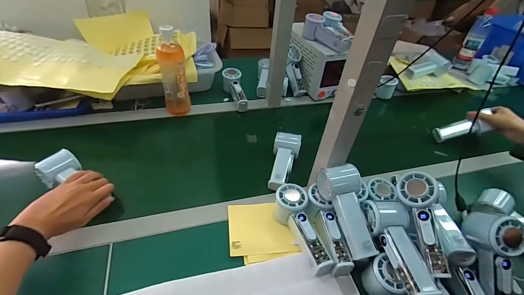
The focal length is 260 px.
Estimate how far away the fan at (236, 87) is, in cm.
78.9
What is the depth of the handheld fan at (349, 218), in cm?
44.4
